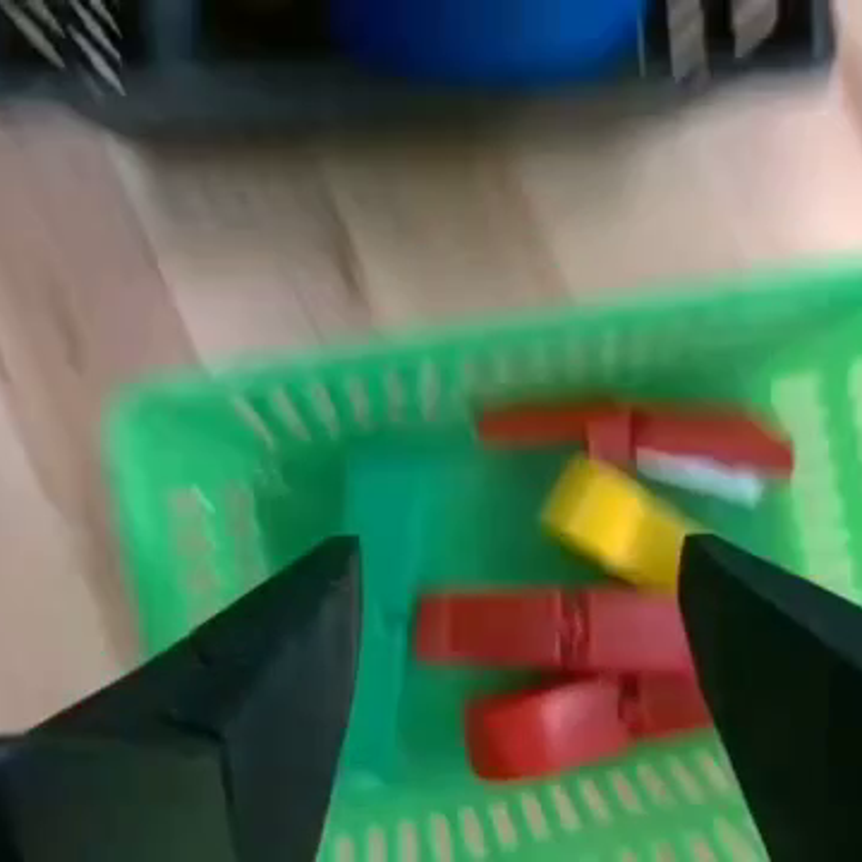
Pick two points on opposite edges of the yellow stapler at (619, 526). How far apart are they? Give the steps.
Physical size ≈ 2.1 cm
Opposite edges: (598, 566), (643, 484)
Size in pixels = √((643 − 598)² + (566 − 484)²) = 94 px
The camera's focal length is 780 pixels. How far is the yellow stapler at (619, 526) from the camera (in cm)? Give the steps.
Distance = focal length × physical size / size in pixels = 780 × 2.1 / 94 = 17.4 cm
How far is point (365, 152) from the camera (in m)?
0.189
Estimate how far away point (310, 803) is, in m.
0.081
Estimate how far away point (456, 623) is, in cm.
17.4
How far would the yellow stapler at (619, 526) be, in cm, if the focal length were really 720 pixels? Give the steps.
Distance = focal length × physical size / size in pixels = 720 × 2.1 / 94 = 16.1 cm
